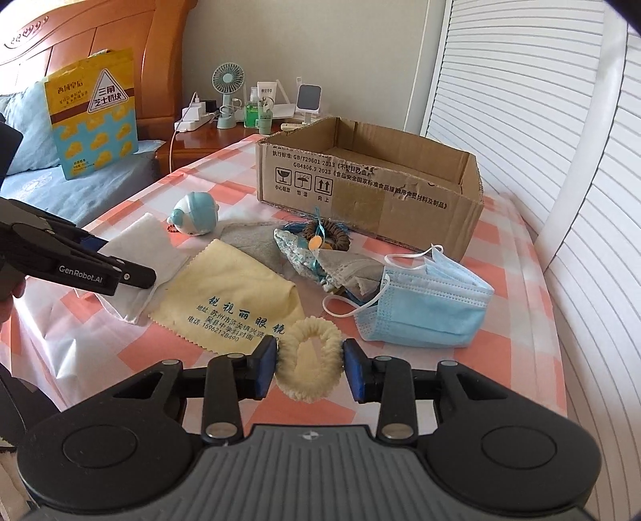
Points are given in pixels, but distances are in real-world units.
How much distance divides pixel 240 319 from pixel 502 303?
25.1 cm

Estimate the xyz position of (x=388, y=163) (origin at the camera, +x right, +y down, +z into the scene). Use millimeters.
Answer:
(136, -196, 487)

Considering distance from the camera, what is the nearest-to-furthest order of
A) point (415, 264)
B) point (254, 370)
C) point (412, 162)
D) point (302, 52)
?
point (254, 370), point (415, 264), point (412, 162), point (302, 52)

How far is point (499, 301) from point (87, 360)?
372 millimetres

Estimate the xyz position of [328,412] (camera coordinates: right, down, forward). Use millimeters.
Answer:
(11, 86, 173)

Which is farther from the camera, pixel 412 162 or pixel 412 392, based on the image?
pixel 412 162

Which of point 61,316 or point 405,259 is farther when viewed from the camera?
point 405,259

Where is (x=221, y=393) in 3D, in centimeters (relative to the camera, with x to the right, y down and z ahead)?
(-2.3, 3.1, 7.2)

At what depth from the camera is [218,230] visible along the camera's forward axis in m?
0.31

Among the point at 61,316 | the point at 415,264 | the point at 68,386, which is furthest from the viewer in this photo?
the point at 415,264

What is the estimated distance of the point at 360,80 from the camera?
2.911ft

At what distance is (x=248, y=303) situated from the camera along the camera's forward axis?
0.723 ft

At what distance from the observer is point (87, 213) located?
484 millimetres

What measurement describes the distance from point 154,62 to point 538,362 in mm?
1102

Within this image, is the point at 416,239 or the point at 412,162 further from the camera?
the point at 412,162

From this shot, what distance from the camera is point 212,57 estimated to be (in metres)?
0.81

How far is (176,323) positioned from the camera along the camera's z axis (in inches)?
8.36

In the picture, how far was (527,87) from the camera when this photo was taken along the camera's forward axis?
38.5 cm

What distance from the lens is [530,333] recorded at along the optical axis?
228mm

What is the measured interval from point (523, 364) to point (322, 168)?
10.65 inches

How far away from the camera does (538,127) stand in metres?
0.38

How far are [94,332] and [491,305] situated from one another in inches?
14.17

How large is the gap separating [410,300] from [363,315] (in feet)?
0.12
